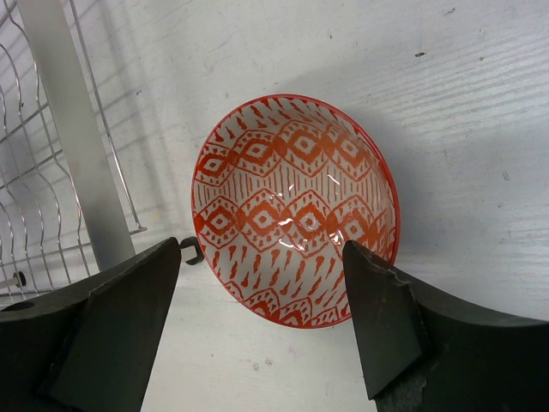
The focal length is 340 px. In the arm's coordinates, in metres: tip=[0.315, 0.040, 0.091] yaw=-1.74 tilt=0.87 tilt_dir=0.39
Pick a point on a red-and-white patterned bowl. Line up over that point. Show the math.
Red-and-white patterned bowl: pixel (292, 182)
Spot straight below the gripper: (324, 221)
Gap right in the picture: about -0.021 m
Gap up in the picture: about 0.023 m
Picture right, in the arm's axes = (cos(yaw), sin(yaw)) = (cos(-1.74), sin(-1.74)) = (-0.168, -0.986)
Picture up, in the arm's axes = (-sin(yaw), cos(yaw)) = (0.986, -0.168)
Move = gap right * picture right + gap up * picture up = -0.021 * (-0.168, -0.986) + 0.023 * (0.986, -0.168) = (0.026, 0.017) m
New position = tip + move = (0.315, 0.040) + (0.026, 0.017) = (0.341, 0.057) m
Length of the move = sqrt(0.026^2 + 0.017^2) = 0.031 m
Lined up before moving (within 0.02 m)? 0.031 >= 0.02, so no
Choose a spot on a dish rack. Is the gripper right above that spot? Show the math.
Dish rack: pixel (46, 253)
Spot straight below the gripper: (324, 221)
Gap right in the picture: about -0.388 m
Gap up in the picture: about -0.092 m
Picture right, in the arm's axes = (cos(yaw), sin(yaw)) = (cos(-1.74), sin(-1.74)) = (-0.168, -0.986)
Picture up, in the arm's axes = (-sin(yaw), cos(yaw)) = (0.986, -0.168)
Move = gap right * picture right + gap up * picture up = -0.388 * (-0.168, -0.986) + (-0.092) * (0.986, -0.168) = (-0.026, 0.398) m
New position = tip + move = (0.315, 0.040) + (-0.026, 0.398) = (0.289, 0.438) m
Length of the move = sqrt((-0.026)^2 + 0.398^2) = 0.399 m
Lined up (within 0.02 m)? 0.399 >= 0.02, so no
